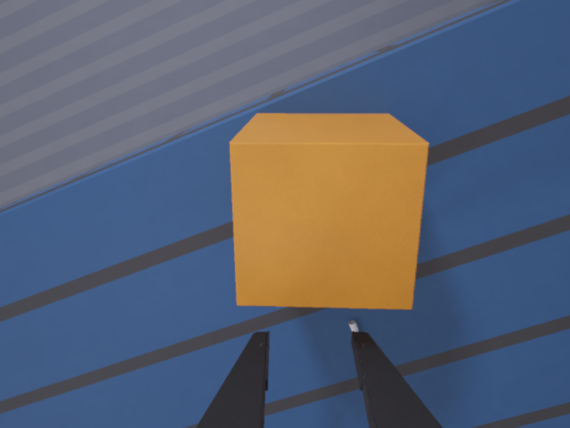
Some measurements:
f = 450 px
<question>For this image, determine the depth of the block at (327, 210). Measure in cm. Roughly is fine.</question>
<answer>about 12 cm</answer>
<question>For this image, determine the depth of the surface at (526, 417). Measure in cm. Roughly is fine.</question>
<answer>about 21 cm</answer>
<question>Say how far the surface at (561, 150) is from the block at (327, 210). Measure in cm. Roughly is fine.</question>
<answer>about 11 cm</answer>
<question>Depth of the surface at (105, 168) from the viewer? Measure in cm. Roughly is fine.</question>
<answer>about 18 cm</answer>
<question>For the surface at (188, 4) and the surface at (561, 150), which is farther from the camera?</question>
<answer>the surface at (188, 4)</answer>
